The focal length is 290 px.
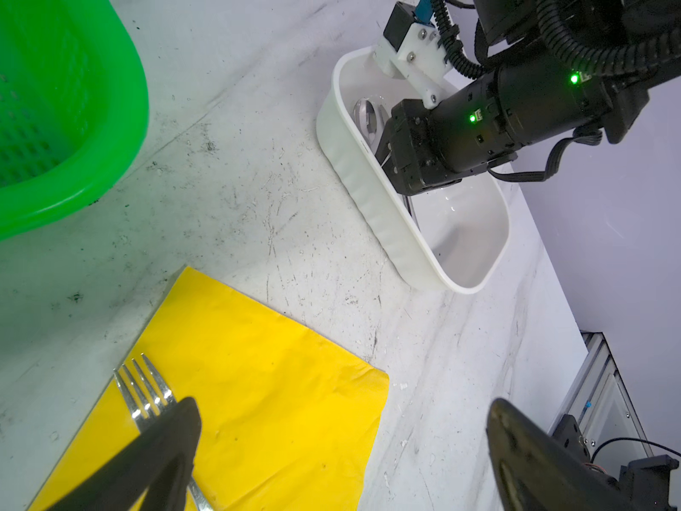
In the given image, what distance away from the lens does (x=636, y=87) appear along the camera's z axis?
0.14m

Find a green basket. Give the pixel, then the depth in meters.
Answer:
(12, 132), 0.180 meters

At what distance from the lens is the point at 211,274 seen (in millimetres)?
224

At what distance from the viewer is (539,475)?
0.230 ft

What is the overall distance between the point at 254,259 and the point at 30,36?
0.18m

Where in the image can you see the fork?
(143, 420)

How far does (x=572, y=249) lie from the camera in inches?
20.85

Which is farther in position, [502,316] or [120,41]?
[502,316]

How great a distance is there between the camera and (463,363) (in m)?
0.34

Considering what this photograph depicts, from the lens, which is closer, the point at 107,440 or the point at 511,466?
the point at 511,466

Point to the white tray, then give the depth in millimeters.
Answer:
[370,199], 278 millimeters

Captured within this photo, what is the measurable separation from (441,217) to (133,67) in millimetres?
336

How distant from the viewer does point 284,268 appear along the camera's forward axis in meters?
0.25

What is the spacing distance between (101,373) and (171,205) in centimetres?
11.2

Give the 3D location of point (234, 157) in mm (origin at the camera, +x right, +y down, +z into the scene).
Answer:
(-93, -80, 253)

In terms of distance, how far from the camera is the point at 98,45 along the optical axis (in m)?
0.13

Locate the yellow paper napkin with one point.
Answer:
(264, 380)

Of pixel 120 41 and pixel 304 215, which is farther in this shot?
pixel 304 215

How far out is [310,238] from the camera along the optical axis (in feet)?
0.90

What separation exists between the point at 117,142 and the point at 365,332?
0.23 m

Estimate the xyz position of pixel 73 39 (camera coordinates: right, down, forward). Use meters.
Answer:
(-0.129, -0.098, 0.140)
